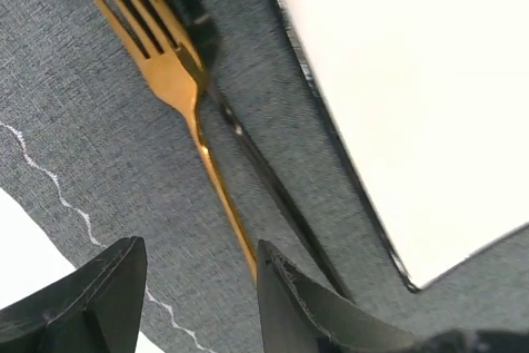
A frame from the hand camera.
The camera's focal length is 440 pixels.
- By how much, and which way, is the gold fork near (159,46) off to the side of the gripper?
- left: 1.6 centimetres
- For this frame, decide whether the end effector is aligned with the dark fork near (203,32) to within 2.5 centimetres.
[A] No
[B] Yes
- [A]
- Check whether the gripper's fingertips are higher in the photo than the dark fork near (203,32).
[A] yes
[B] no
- [B]
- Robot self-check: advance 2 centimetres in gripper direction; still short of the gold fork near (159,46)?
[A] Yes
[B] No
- [A]
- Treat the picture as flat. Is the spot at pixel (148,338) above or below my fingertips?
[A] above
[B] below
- [B]
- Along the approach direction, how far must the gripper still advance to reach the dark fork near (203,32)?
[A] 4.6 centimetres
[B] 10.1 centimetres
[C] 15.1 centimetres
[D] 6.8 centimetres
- [D]
